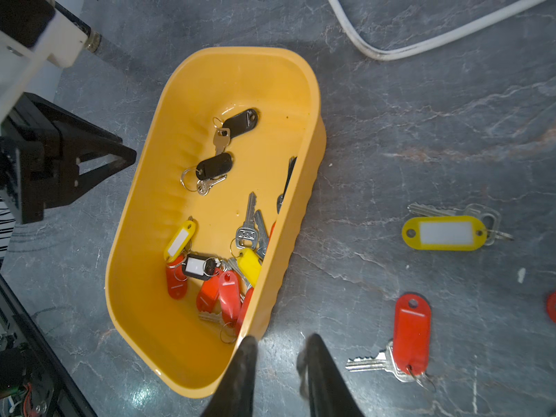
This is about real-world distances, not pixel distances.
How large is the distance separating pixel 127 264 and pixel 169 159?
104mm

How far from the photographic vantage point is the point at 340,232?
0.639ft

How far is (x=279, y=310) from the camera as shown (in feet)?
0.69

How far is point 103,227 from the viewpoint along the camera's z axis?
1.154 feet

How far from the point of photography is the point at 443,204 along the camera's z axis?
165mm

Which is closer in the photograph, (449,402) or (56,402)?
(449,402)

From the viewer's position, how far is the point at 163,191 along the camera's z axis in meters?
0.25

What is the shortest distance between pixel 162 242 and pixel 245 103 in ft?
0.55

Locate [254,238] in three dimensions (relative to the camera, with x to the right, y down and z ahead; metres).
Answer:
(-0.023, 0.027, 0.226)

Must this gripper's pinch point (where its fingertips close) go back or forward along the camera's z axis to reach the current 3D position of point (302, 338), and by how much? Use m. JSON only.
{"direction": "forward", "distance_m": 0.102}

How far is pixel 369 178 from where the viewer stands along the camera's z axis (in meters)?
0.19

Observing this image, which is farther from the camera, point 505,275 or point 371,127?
point 371,127

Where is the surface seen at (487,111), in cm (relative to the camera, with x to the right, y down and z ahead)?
(14.6, -6.3, 16.0)

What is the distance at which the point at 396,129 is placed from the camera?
0.19m

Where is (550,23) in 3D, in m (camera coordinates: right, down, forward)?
(0.181, -0.115, 0.151)

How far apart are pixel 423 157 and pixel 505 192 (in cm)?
5.3

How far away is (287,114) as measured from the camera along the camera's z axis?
231 millimetres

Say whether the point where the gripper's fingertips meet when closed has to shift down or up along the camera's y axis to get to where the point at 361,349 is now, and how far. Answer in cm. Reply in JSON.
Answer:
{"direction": "down", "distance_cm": 4.9}

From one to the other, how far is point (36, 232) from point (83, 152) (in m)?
0.40

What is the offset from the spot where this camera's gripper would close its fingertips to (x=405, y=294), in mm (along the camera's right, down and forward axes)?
(90, 8, 72)

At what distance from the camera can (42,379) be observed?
1.140ft

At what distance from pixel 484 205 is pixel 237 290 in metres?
0.20

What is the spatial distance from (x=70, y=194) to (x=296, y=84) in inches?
7.95

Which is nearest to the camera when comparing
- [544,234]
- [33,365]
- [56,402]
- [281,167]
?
[544,234]

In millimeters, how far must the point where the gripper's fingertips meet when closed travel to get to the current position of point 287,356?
125

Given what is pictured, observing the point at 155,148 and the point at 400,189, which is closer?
the point at 400,189

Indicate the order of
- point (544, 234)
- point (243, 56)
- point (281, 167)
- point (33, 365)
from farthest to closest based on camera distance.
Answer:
point (33, 365), point (281, 167), point (243, 56), point (544, 234)
